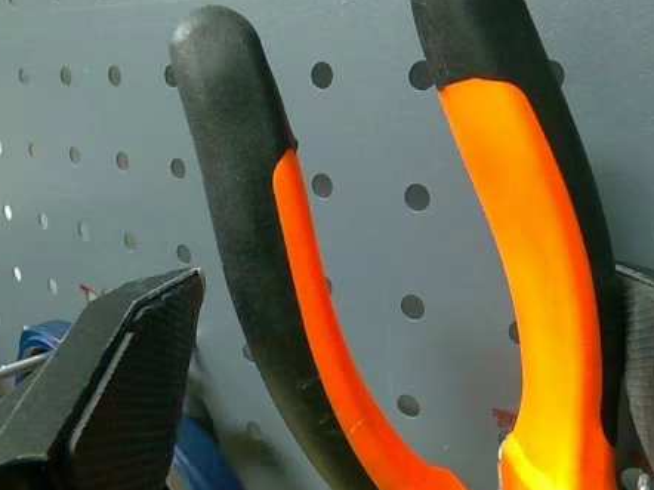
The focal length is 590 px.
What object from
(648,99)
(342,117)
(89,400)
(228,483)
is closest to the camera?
(89,400)

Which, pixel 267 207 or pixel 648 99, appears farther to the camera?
pixel 648 99

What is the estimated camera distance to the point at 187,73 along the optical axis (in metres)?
0.075

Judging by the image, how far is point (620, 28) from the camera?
97 millimetres

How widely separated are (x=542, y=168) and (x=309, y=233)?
0.107ft

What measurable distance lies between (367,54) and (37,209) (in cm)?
14.0

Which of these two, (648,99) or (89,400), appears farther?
(648,99)

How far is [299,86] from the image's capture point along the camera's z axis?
0.136 meters

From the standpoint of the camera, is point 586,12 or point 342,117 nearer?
point 586,12

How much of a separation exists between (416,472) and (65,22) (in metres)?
0.161

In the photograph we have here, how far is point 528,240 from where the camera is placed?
3.22 inches

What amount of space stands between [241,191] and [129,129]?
4.31 inches

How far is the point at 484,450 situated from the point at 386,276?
4.6 centimetres

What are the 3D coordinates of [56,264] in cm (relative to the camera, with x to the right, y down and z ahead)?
(-9.5, 0.7, 20.8)

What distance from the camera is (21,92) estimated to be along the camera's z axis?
0.195 m

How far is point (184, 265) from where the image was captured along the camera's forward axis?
0.559ft

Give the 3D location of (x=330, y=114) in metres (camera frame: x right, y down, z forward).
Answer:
(0.001, -0.030, 0.133)

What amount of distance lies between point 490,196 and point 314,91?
0.064 meters

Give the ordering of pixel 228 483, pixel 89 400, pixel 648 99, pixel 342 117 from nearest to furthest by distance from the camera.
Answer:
1. pixel 89 400
2. pixel 648 99
3. pixel 342 117
4. pixel 228 483

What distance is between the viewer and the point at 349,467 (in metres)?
0.083

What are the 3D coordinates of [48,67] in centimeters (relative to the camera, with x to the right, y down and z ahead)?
(-8.7, -5.6, 18.4)

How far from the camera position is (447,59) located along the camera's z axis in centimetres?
7.8

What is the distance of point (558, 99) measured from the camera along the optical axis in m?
0.078
